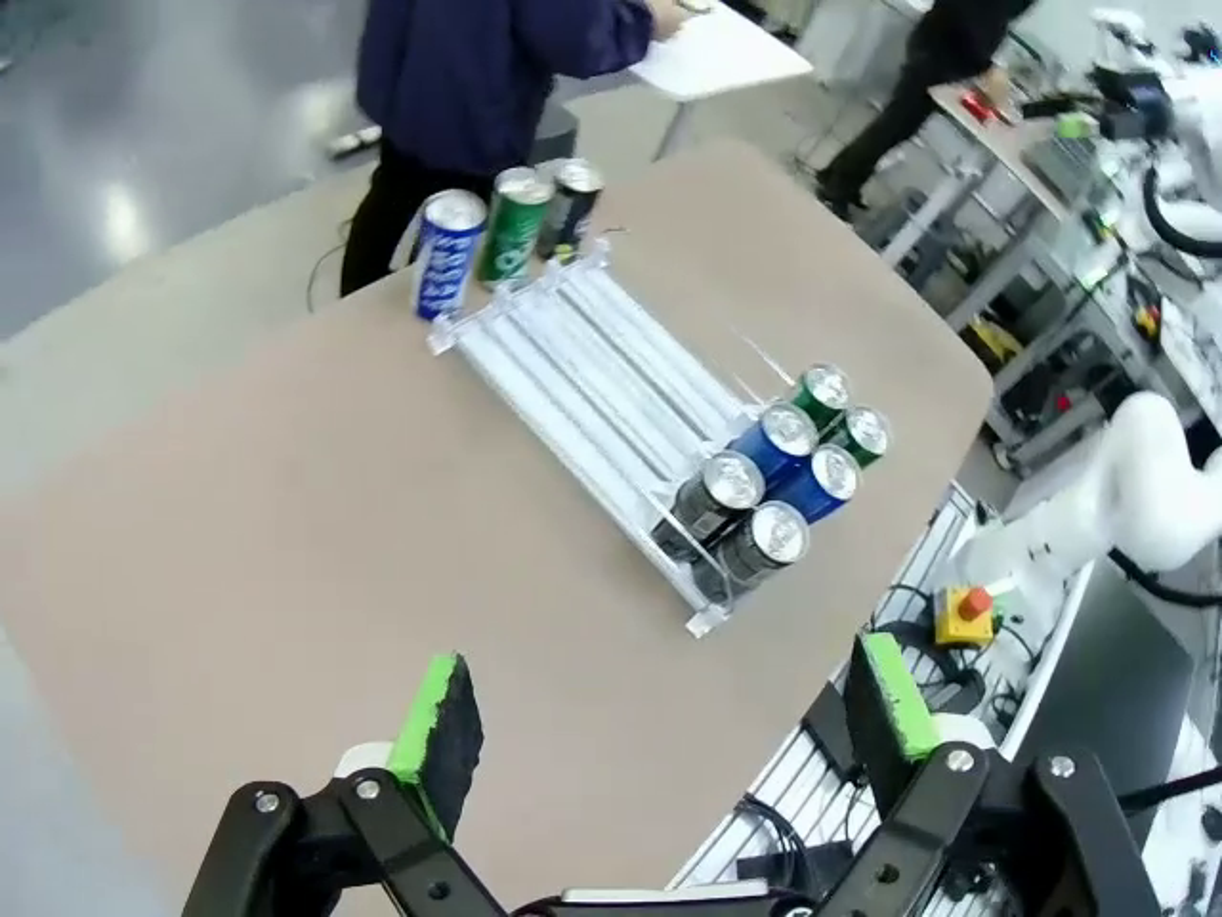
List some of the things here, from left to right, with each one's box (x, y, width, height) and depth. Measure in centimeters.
- blue soda can: [414, 189, 73, 132], 56.5 cm
- green soda can: [475, 166, 81, 122], 60.6 cm
- black soda can: [537, 159, 66, 105], 70.4 cm
- white table: [632, 2, 179, 157], 124.4 cm
- black soda can: [651, 451, 115, 111], 53.8 cm
- black soda can: [691, 501, 119, 103], 53.0 cm
- blue soda can: [729, 403, 90, 84], 55.8 cm
- blue soda can: [768, 445, 93, 78], 55.4 cm
- green soda can: [790, 363, 60, 73], 59.8 cm
- green soda can: [829, 407, 63, 61], 59.3 cm
- white table: [882, 86, 191, 245], 163.0 cm
- white table: [987, 277, 235, 191], 158.3 cm

